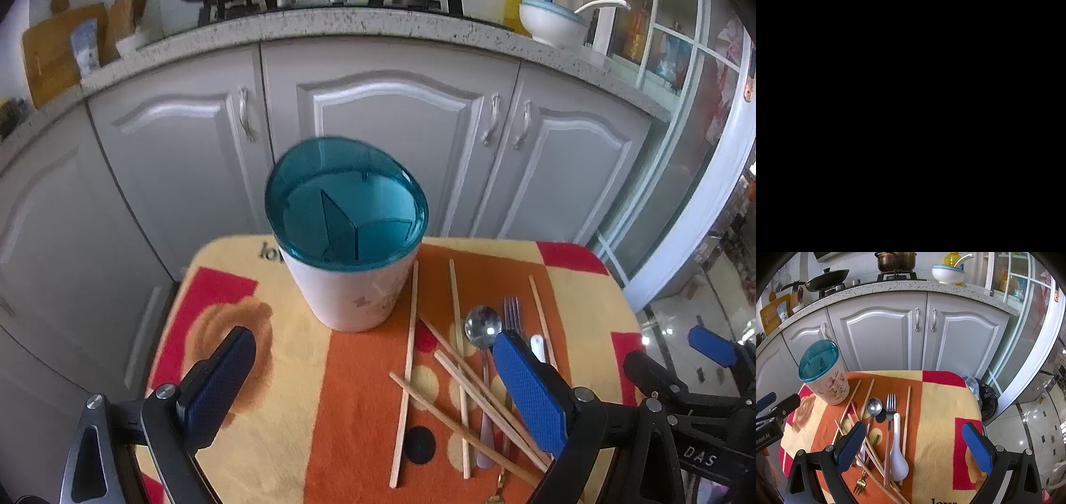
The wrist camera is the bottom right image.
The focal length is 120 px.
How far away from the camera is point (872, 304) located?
37.1 centimetres

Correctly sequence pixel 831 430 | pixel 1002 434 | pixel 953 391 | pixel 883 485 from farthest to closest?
1. pixel 1002 434
2. pixel 953 391
3. pixel 831 430
4. pixel 883 485

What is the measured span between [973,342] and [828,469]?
0.657 m

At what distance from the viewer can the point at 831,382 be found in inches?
8.56

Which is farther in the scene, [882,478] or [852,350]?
[852,350]

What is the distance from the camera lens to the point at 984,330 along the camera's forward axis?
17.75 inches

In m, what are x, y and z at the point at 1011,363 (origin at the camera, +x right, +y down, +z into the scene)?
(0.594, -0.152, 0.522)

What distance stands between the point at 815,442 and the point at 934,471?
289 mm

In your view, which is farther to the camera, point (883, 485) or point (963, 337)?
point (963, 337)

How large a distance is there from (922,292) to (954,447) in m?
0.499

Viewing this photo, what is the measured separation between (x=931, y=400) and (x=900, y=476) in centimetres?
18.7

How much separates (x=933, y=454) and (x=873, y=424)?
144 mm

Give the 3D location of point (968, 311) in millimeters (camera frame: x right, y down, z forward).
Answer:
(241, -332, 388)

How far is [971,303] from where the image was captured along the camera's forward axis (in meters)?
0.359

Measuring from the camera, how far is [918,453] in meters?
0.213

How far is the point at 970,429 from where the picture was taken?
0.311 feet

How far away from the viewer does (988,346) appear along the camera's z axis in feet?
1.723

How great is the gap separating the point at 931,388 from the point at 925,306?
13.23 inches

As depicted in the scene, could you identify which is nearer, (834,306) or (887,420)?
(887,420)

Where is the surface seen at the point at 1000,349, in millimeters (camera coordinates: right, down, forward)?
(547, -247, 562)

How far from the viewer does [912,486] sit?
0.170 meters

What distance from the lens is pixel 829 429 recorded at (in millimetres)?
232

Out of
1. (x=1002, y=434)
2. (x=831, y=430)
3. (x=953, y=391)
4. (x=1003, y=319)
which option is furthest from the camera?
(x=1002, y=434)
